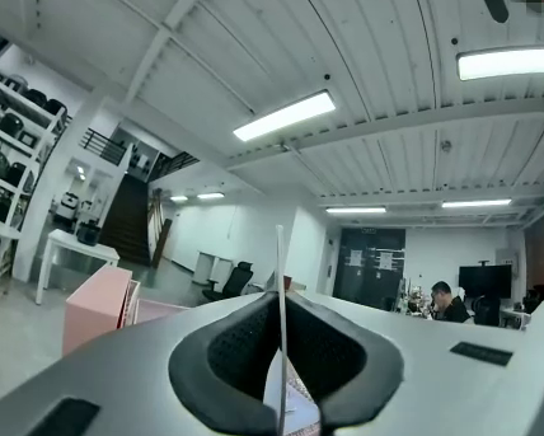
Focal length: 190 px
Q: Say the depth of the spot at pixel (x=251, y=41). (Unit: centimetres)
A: 127.5 cm
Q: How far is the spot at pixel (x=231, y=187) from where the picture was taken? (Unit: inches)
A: 192.0 in
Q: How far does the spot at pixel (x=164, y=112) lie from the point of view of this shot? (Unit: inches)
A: 97.3 in
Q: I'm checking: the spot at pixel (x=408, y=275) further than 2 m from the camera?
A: yes
